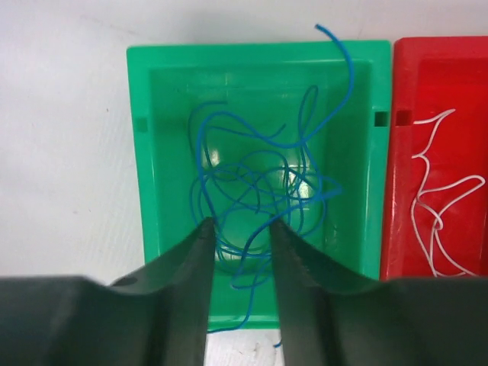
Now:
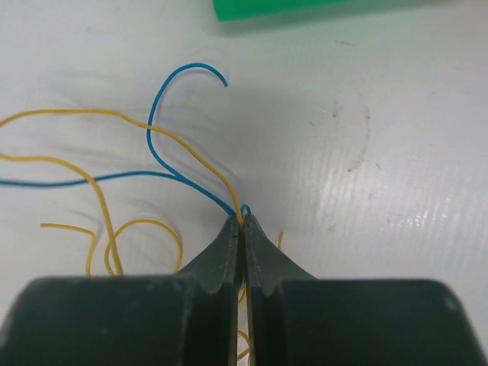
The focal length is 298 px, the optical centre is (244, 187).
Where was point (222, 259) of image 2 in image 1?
on the gripper
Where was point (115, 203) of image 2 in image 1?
out of view
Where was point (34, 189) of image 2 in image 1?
out of view
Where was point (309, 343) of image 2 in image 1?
on the gripper
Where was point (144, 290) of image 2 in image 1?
on the gripper
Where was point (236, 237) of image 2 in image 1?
on the gripper
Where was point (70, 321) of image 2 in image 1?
on the gripper
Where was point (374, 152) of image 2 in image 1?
out of view
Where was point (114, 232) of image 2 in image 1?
out of view
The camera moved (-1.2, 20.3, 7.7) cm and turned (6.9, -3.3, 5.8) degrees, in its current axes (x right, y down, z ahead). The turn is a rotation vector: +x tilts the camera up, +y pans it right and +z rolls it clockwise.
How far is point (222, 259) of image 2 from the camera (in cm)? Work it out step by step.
Same point in image 1: it moves with the camera, so can't triangulate
Depth by eye ≈ 9.0 cm
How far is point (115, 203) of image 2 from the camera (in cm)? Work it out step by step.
Same point in image 1: out of view, so can't triangulate
Depth by eye ≈ 16.5 cm
